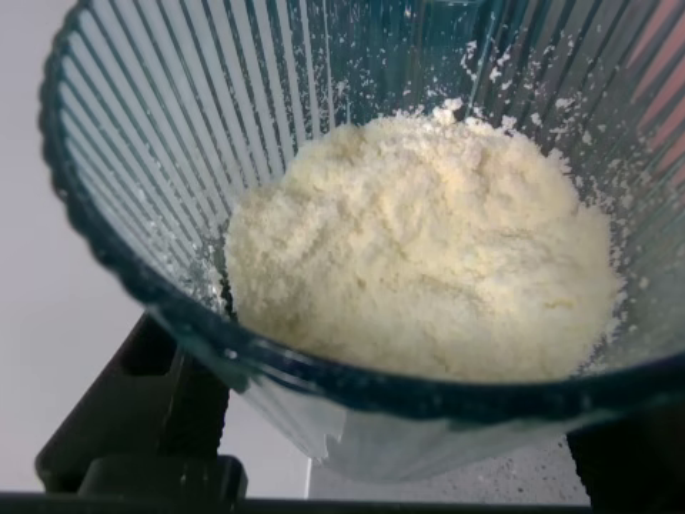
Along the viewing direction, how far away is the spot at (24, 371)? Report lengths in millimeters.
369
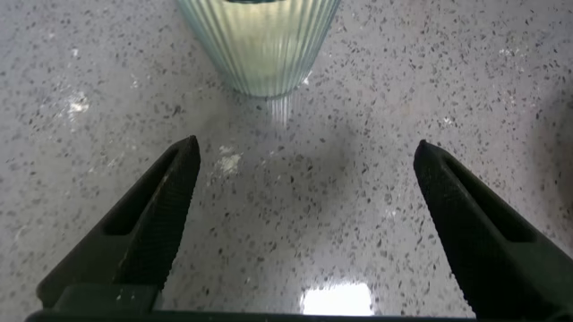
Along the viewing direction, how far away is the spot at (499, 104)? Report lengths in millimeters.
200
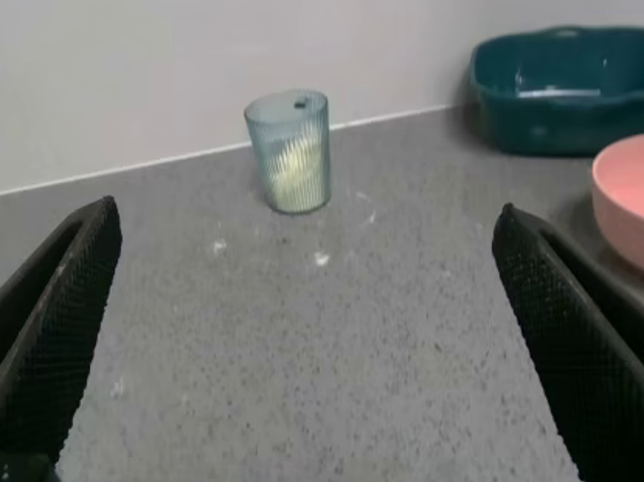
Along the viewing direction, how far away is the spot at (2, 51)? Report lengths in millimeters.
567
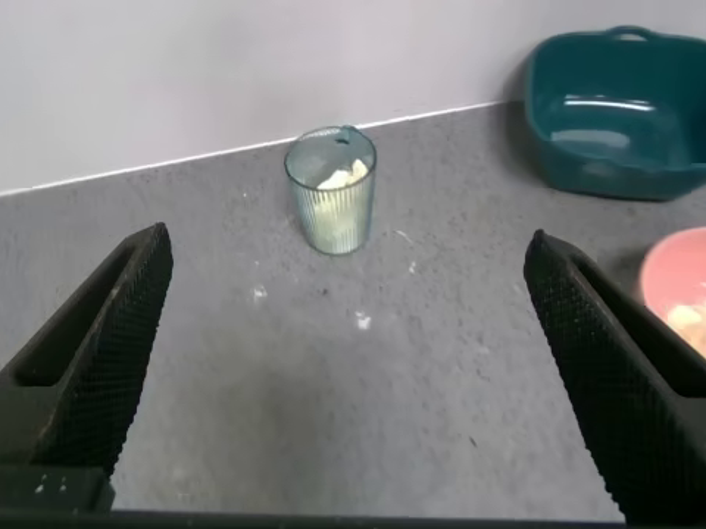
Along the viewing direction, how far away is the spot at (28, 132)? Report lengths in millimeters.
529
